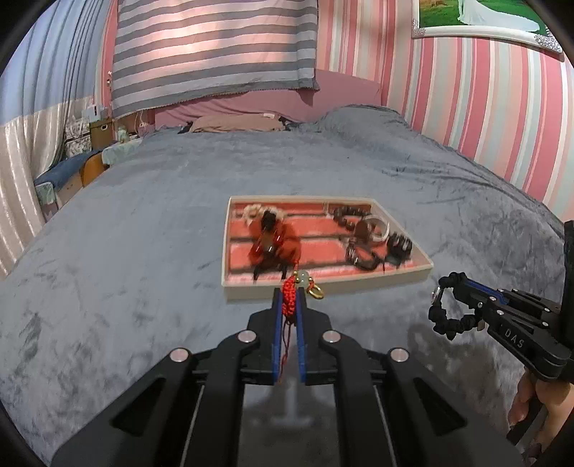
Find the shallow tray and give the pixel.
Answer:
(326, 286)

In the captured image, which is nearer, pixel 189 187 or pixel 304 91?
pixel 189 187

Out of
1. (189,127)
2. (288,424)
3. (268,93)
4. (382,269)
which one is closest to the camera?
(288,424)

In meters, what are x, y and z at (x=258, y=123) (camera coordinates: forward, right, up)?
(1.454, -0.213, 0.819)

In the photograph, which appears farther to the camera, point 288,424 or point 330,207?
point 330,207

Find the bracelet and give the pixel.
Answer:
[443,316]

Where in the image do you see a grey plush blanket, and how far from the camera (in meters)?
(144, 234), 0.368 meters

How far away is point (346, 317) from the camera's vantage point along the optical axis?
0.859 feet

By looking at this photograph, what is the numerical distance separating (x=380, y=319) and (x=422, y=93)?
177.7 centimetres

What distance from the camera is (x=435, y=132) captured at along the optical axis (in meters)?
1.19

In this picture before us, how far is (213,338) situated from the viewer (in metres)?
0.22

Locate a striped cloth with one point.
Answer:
(215, 47)

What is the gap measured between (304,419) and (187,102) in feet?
6.31

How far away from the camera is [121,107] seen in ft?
3.98

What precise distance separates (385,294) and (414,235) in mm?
225

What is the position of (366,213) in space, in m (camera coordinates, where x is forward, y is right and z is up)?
(0.477, 0.178, 0.050)

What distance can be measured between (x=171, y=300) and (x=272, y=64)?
1.81 m

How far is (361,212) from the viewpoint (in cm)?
48.4

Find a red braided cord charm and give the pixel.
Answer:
(289, 298)

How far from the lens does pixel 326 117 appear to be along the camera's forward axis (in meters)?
1.50

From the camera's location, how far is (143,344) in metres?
0.20

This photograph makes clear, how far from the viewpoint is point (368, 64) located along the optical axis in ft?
5.08
